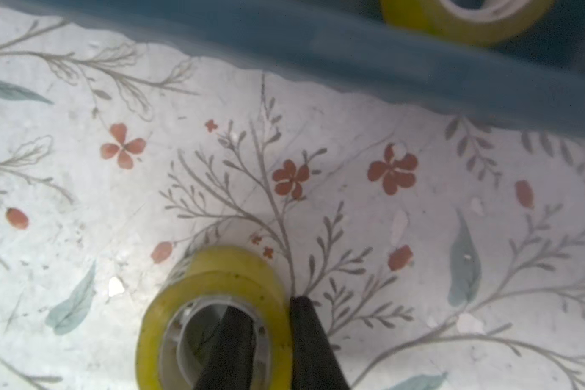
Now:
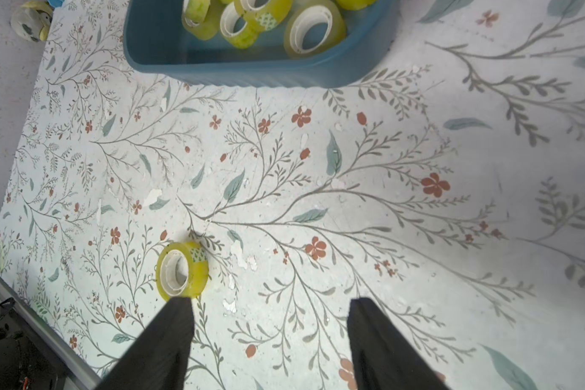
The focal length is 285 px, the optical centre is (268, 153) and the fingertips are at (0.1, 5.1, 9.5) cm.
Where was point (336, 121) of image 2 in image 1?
[473, 193]
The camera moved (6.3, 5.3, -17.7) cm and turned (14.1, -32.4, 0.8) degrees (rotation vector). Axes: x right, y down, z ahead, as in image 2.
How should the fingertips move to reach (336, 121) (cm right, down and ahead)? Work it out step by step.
Match in image 1: (473, 193)
Lens distortion: small
Corrected for the turn = (473, 193) rotated by (-14.1, 32.4, -0.8) degrees = (1069, 369)
Shift in x = 1069 - 336 = 733 px
Pixels from centre = 1069 - 268 = 801 px
Depth = (focal length * move right - pixels from centre * move ahead) / shift = (285 * 6.3 - 801 * (-17.7)) / 733 = (1795.5 - (-14177.7)) / 733 = 15973.2 / 733 = 21.8 cm
Right of the camera = (x - centre x) * depth / focal length = (336 - 268) * 21.8 / 285 = 5.2 cm
Down from the camera = (y - centre y) * depth / focal length = (121 - 153) * 21.8 / 285 = -2.4 cm
From the fingertips = (right, down, depth) - fingertips = (5.2, -2.4, 21.8) - (0.1, 5.1, 9.5) = (5.1, -7.5, 12.3) cm
Between the fingers? no
